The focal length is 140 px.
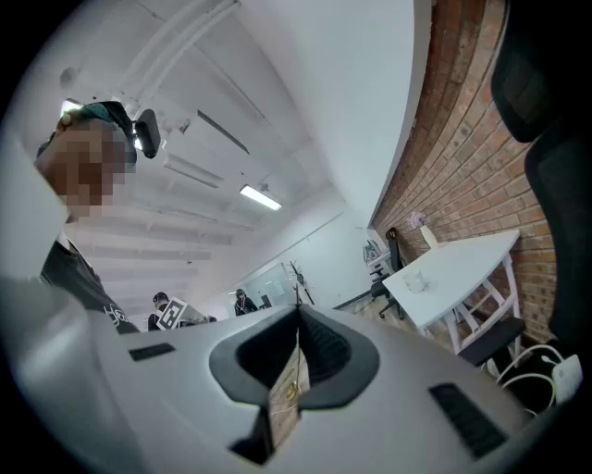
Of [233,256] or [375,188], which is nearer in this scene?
[375,188]

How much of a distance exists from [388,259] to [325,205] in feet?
7.192

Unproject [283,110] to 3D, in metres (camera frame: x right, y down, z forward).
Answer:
(-0.219, -1.936, 1.700)

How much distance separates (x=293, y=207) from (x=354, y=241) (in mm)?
2032

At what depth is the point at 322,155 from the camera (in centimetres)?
251.7

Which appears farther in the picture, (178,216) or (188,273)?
(188,273)

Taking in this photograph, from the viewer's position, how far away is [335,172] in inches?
102.87

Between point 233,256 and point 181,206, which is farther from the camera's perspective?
point 233,256

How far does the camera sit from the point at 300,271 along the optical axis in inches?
154.04

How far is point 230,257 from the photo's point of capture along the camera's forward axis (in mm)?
4898

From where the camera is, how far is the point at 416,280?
0.528 metres

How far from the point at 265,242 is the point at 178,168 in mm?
3219

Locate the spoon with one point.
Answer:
(292, 392)

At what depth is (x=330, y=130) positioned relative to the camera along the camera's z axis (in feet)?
4.313

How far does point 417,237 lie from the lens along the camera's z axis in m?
1.281

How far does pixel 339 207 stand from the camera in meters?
3.727

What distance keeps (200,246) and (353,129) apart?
500.7cm

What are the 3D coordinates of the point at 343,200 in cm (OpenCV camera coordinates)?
(126.9, -102.1, 370.2)
